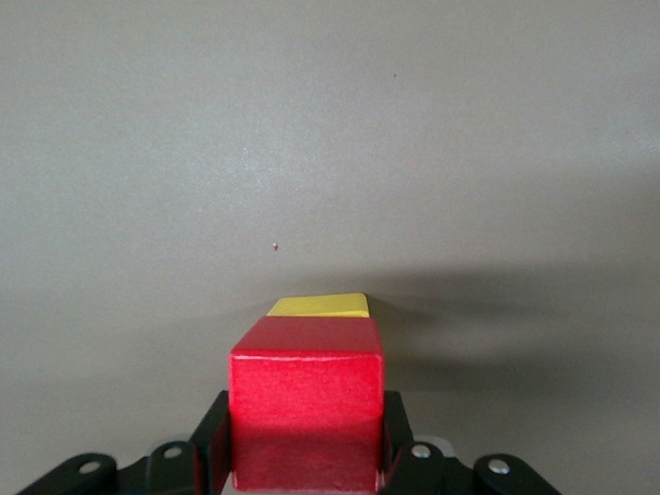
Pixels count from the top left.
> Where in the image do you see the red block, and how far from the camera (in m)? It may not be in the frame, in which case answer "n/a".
(303, 407), 0.137 m
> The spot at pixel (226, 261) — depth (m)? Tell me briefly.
Around 0.240 m.
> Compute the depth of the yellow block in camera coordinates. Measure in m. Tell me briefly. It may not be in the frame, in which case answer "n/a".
I'd say 0.217 m.
